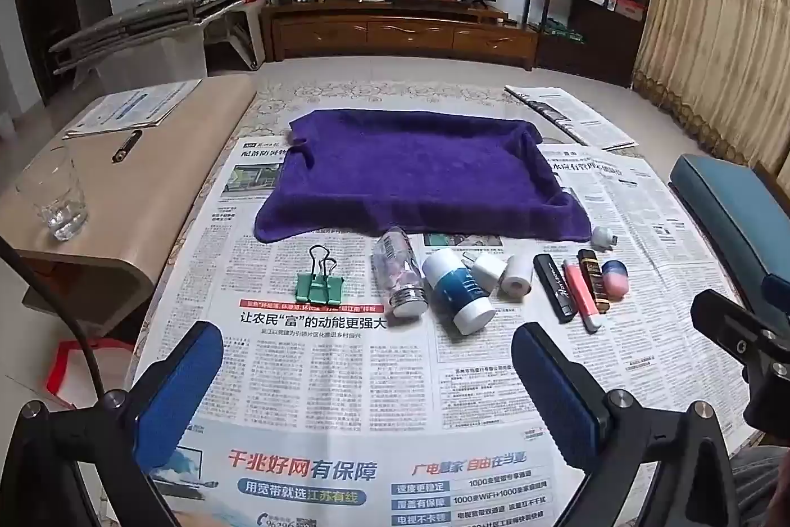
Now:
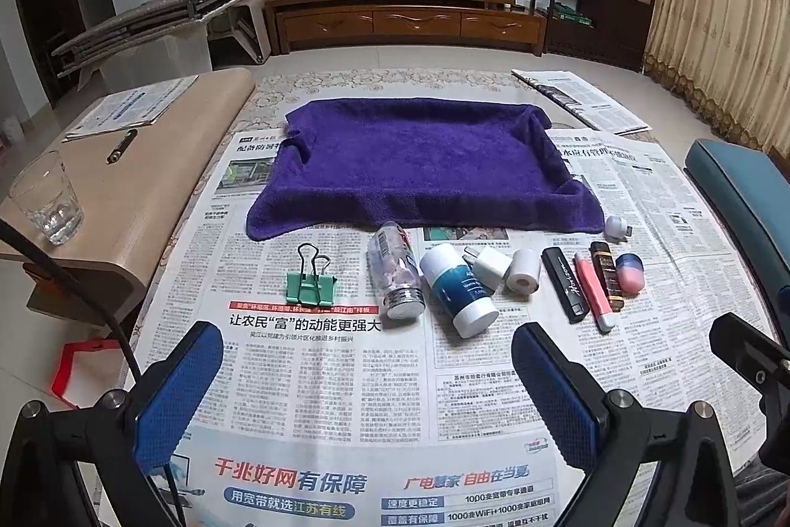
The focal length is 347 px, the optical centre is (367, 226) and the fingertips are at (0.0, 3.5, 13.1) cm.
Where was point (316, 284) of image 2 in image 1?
[325, 284]
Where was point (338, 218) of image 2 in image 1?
[343, 223]
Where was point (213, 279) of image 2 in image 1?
[223, 278]
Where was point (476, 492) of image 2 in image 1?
[478, 476]
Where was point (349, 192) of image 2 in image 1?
[355, 199]
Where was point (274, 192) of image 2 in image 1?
[282, 196]
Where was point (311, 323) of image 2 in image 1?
[320, 320]
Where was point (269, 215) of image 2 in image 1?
[277, 218]
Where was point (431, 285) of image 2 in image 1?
[433, 286]
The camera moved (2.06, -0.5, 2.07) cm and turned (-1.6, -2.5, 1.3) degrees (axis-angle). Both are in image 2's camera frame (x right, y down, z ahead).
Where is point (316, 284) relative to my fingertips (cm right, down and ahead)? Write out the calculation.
Same point in image 1: (325, 284)
Lens distortion: small
With the camera's turn undone = (325, 284) rotated by (1.6, 2.5, -1.3) degrees = (342, 275)
Parallax in x = 342 - 316 = 26 px
Pixels from centre = 342 - 367 = -25 px
Depth = (focal length · move right - pixels from centre · move ahead) / parallax = (347 · 2.06 - (-25) · 2.07) / 26 = (714.82 - (-51.75)) / 26 = 766.57 / 26 = 29.5 cm
Right of the camera ≈ -4.5 cm
Down from the camera ≈ 5.0 cm
From the fingertips = (right, down, depth) - fingertips = (-4.5, 5.0, 29.5) - (0.0, 3.5, 13.1) = (-4.5, 1.5, 16.4) cm
Between the fingers? no
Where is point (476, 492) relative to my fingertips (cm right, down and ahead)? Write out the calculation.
Same point in image 1: (478, 476)
Lens distortion: too large to triangulate
Estimated depth ≈ 17.7 cm
Right of the camera ≈ 7.4 cm
Down from the camera ≈ 18.2 cm
From the fingertips = (right, down, depth) - fingertips = (7.4, 18.2, 17.7) - (0.0, 3.5, 13.1) = (7.4, 14.7, 4.6) cm
Between the fingers? no
